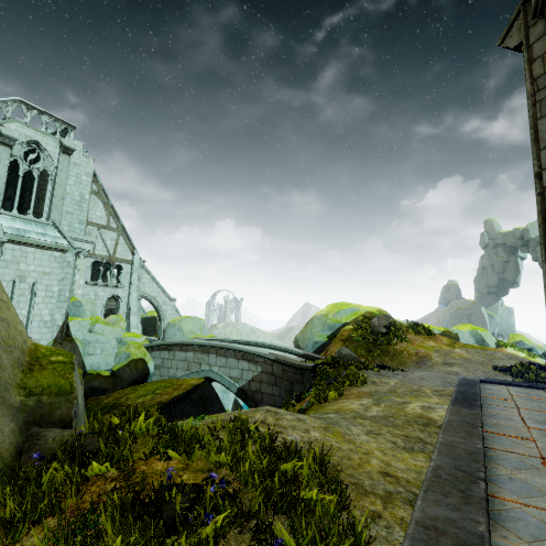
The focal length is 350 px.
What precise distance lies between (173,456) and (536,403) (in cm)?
1121

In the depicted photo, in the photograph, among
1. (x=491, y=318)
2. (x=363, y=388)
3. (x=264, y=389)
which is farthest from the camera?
(x=491, y=318)

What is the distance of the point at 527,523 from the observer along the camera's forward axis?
442cm

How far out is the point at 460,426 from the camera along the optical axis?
772 cm

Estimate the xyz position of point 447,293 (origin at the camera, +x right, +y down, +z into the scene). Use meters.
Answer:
(36.94, 4.06, 77.64)

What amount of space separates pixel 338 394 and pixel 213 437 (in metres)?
7.74

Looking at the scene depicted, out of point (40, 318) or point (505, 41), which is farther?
point (40, 318)

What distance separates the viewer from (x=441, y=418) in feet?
30.7

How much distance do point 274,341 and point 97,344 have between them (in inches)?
1770

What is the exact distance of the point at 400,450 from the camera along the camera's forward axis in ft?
21.9

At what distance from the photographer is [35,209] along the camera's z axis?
2181cm

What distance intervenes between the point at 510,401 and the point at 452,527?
907 cm

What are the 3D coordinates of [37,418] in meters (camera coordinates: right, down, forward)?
(-4.24, 2.60, 6.30)

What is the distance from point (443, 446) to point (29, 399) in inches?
292

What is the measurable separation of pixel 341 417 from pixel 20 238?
18.2m

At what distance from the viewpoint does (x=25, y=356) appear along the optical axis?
753 cm

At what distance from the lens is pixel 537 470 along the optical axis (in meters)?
6.02

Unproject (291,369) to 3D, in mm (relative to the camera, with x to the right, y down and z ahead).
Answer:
(797, 4545, 17239)

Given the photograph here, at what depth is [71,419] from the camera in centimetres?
659

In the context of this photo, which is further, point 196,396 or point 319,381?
point 319,381

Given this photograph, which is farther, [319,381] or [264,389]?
[264,389]

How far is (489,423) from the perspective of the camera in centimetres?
854

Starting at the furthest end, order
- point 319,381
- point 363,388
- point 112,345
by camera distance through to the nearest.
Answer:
1. point 112,345
2. point 319,381
3. point 363,388
